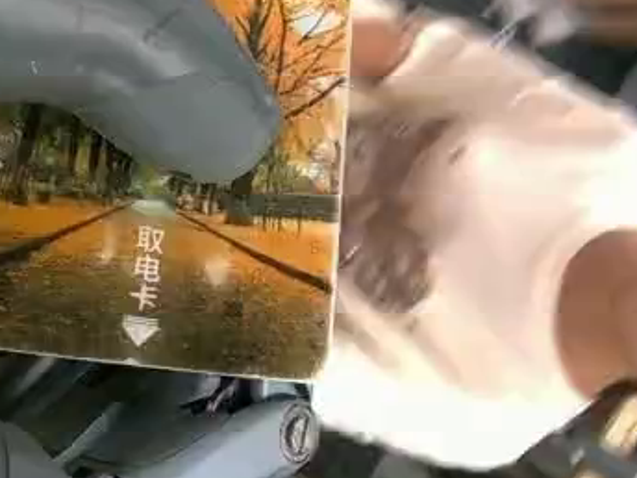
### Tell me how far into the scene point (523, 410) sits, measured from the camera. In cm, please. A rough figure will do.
It's roughly 72 centimetres from the lens.

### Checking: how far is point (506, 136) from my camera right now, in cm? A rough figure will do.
Somewhere near 74 centimetres.

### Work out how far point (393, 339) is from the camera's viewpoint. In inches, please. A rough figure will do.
Its depth is about 29 inches.

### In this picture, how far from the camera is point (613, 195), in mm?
About 707 millimetres.

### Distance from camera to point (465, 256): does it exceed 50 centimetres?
Yes.

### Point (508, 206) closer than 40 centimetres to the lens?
No.

